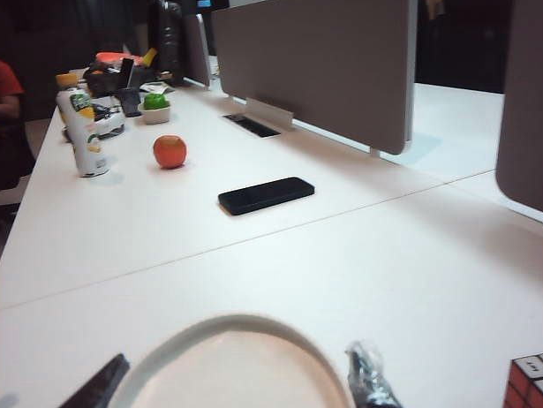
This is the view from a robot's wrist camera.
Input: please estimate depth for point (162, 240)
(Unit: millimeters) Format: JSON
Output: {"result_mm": 607}
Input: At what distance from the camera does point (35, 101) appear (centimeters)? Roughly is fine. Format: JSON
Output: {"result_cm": 472}
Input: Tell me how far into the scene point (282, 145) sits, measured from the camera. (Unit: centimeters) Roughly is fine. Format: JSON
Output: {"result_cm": 102}
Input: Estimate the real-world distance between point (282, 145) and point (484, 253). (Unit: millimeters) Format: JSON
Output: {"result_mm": 613}
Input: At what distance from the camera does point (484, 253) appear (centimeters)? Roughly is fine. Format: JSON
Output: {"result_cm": 50}
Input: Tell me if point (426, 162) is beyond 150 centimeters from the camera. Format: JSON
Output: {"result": false}
